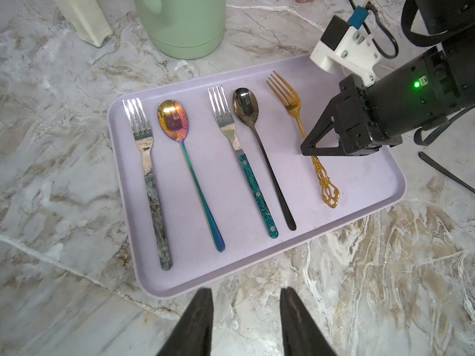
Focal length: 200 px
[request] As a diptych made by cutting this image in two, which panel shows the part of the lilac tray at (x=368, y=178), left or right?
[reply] Right
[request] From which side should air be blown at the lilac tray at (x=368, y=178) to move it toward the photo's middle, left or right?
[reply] Right
